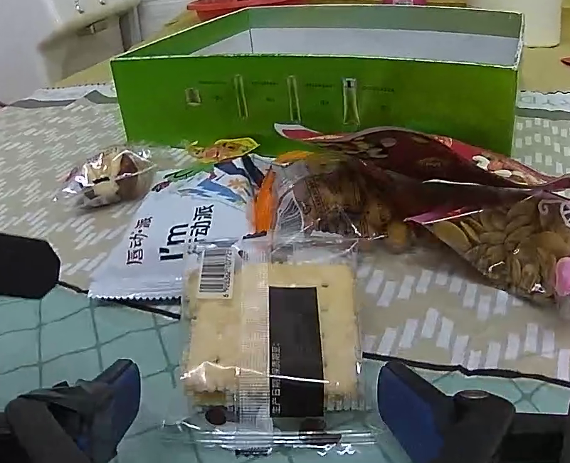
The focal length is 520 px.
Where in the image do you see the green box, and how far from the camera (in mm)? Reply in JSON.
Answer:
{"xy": [318, 89], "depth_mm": 302}

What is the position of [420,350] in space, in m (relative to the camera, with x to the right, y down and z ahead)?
(0.050, 0.043, 0.187)

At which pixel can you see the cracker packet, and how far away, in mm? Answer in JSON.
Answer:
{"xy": [272, 330], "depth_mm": 158}

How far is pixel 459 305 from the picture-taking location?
0.204 metres

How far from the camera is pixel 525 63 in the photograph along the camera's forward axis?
52.2 centimetres

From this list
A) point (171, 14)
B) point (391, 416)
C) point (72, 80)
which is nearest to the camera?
point (391, 416)

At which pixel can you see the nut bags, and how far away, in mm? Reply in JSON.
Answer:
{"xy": [460, 209], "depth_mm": 207}

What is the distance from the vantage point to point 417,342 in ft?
0.625

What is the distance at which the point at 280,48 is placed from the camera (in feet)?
1.705

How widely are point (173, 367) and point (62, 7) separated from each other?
2.331ft

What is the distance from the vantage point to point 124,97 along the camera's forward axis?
1.223 feet

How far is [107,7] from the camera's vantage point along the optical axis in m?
0.792

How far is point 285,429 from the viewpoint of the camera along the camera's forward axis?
15.5cm

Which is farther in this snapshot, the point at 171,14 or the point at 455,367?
the point at 171,14

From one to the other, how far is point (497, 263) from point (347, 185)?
72 millimetres

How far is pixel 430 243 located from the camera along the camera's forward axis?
24.1cm

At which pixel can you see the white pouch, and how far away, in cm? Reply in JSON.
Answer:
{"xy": [174, 244], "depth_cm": 22.9}

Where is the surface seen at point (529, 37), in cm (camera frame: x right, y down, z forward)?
(31.1, -24.5, 59.0)

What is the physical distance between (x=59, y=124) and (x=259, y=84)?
10.20 inches

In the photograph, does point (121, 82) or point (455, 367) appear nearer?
point (455, 367)

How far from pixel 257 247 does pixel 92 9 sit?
29.32 inches
